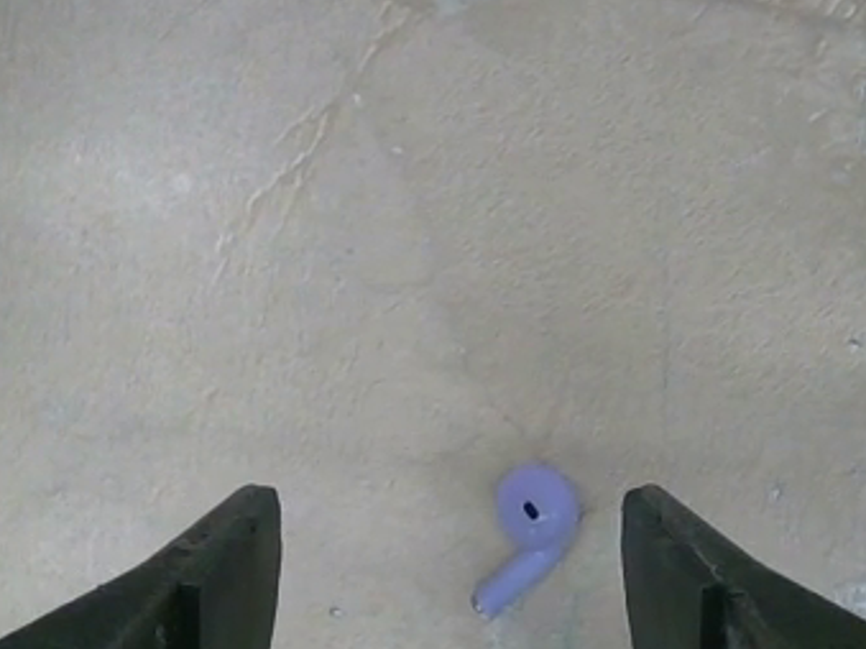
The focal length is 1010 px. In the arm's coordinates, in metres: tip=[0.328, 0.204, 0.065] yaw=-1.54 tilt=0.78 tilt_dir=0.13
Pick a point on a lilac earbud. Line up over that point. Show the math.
Lilac earbud: at (535, 502)
Going straight down, the gripper lands at: (478, 449)
Gap right in the picture ≈ 0.011 m
Gap up in the picture ≈ -0.010 m
Picture right, in the arm's axes = (cos(yaw), sin(yaw)) = (cos(-1.54), sin(-1.54)) = (0.031, -1.000)
Picture up, in the arm's axes = (-sin(yaw), cos(yaw)) = (1.000, 0.031)
Move = gap right × picture right + gap up × picture up = 0.011 × (0.031, -1.000) + (-0.010) × (1.000, 0.031) = (-0.010, -0.011) m
Target = tip + move = (0.328, 0.204) + (-0.010, -0.011) = (0.318, 0.193) m
Distance to move = √((-0.010)² + (-0.011)²) = 0.015 m
Lined up before moving (within 0.02 m)? 0.015 < 0.02, so yes
